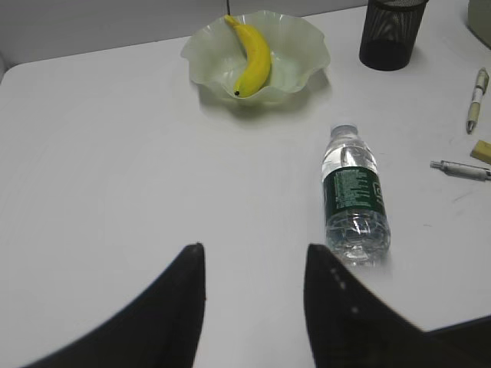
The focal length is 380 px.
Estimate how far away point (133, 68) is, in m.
0.632
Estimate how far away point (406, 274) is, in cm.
36.7
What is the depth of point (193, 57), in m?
0.566
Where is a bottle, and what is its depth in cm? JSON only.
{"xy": [357, 225], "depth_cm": 34.9}
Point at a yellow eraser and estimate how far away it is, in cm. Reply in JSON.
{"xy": [481, 152], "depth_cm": 44.7}
